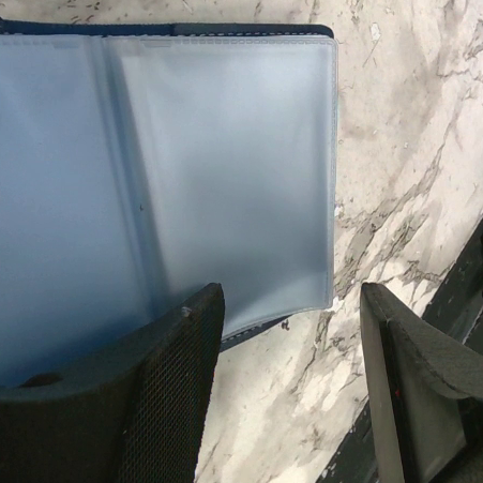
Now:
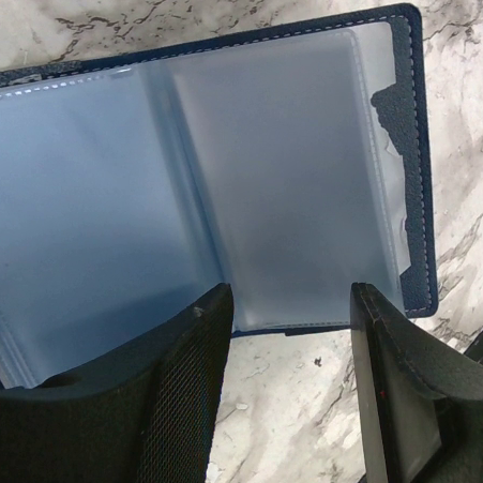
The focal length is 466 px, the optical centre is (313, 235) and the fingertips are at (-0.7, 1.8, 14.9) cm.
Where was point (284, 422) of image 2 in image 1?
[256, 396]
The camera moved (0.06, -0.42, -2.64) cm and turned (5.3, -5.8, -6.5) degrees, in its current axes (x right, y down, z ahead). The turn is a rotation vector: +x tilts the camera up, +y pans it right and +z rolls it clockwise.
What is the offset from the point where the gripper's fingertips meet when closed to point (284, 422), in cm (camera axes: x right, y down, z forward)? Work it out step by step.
Match in image 1: (256, 396)
Lens distortion: small
Without the rotation = (256, 396) rotated by (-5.3, 5.8, 6.5) degrees = (281, 439)
Parallax in y = 439 - 422 = 17 px
Pixels from centre = 439 - 235 = 204 px
Depth = (focal length * move down - pixels from centre * move ahead) / parallax = (466 * (-0.42) - 204 * (-2.64)) / 17 = (-195.72 - (-538.56)) / 17 = 342.84 / 17 = 20.2 cm
Right of the camera = (x - centre x) * depth / focal length = (284 - 313) * 20.2 / 466 = -1.3 cm
Down from the camera = (y - centre y) * depth / focal length = (422 - 235) * 20.2 / 466 = 8.1 cm
Offset = (right, down, depth) - fingertips = (-1.3, 8.1, 20.2) - (-0.7, 1.8, 14.9) = (-0.6, 6.3, 5.3) cm
Would the fingertips close on that exact spot? no
